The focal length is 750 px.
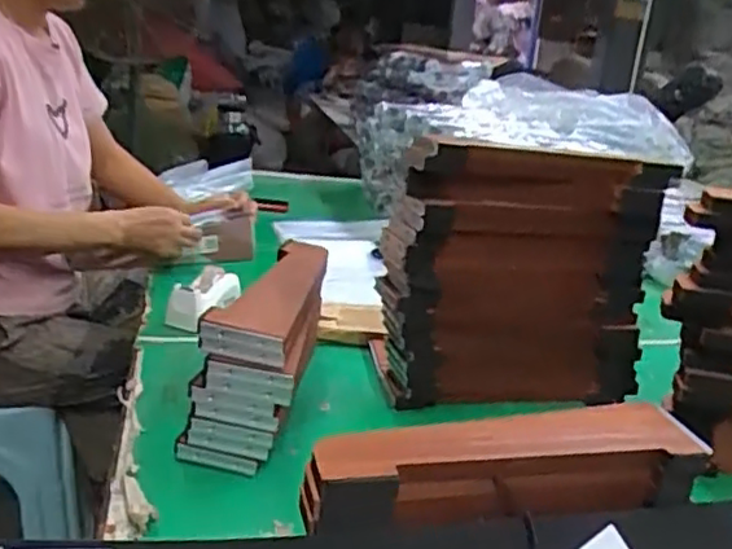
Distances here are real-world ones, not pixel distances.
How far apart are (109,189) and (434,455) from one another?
140.3 cm

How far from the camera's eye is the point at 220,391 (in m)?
0.694

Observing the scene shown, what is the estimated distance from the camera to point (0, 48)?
48.30 inches

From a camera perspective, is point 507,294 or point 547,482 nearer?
point 547,482

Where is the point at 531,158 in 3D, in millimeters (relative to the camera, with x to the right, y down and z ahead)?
(180, -126, 810)

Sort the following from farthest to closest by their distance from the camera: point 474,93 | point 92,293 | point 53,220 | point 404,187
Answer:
point 474,93 > point 92,293 > point 53,220 > point 404,187

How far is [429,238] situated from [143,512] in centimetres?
38.1

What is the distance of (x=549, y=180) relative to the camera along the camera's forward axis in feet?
2.697

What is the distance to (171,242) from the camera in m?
1.225

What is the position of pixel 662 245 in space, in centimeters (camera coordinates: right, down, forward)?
(56.1, -5.5, 140.1)

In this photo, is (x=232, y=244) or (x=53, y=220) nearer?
(x=53, y=220)

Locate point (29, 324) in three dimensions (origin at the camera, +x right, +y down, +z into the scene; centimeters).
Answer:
(-50.1, 7.4, 115.0)

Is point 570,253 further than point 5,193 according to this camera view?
No

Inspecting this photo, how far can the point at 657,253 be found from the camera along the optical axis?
1.419 meters

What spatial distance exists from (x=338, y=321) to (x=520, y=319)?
26.7 centimetres

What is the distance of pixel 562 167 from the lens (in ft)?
2.712

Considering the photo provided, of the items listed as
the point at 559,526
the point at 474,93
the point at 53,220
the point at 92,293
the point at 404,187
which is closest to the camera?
the point at 559,526

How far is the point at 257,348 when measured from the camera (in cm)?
68.1

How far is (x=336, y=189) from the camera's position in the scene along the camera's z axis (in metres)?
2.118

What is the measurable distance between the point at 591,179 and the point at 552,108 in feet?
5.423

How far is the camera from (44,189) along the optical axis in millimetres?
1211

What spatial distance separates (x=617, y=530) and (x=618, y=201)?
0.424 metres

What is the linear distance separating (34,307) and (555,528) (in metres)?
0.894
